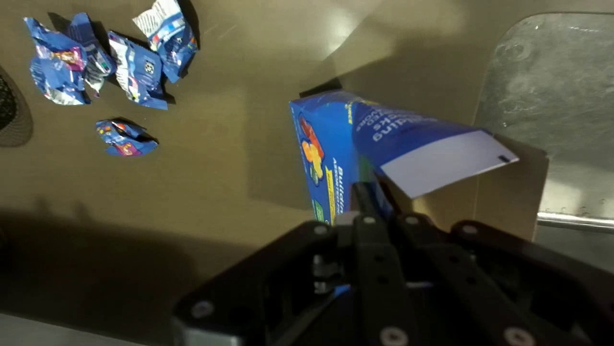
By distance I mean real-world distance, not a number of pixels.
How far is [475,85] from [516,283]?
11.01 inches

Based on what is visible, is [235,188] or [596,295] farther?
[235,188]

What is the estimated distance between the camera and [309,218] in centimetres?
49.7

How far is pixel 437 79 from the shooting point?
1.126ft

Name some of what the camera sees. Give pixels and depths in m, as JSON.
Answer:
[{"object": "sink", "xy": [537, 96], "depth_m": 0.536}]

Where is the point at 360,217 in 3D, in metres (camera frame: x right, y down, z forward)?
(0.019, 0.016, 0.131)

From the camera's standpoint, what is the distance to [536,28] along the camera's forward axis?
47.8 centimetres

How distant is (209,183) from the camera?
0.495 metres

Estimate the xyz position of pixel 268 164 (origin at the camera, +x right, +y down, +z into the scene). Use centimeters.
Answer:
(-5.2, -1.3, 45.2)

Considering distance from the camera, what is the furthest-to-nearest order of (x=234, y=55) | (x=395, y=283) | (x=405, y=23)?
1. (x=234, y=55)
2. (x=405, y=23)
3. (x=395, y=283)

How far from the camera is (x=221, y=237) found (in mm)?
564

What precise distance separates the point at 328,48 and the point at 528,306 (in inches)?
11.61

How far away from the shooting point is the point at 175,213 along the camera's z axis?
0.552 metres

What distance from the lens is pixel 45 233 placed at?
0.678 meters

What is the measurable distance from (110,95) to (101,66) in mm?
71

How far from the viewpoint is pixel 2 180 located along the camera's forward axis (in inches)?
23.69

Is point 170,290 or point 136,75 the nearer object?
point 136,75

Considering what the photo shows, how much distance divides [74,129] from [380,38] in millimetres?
430
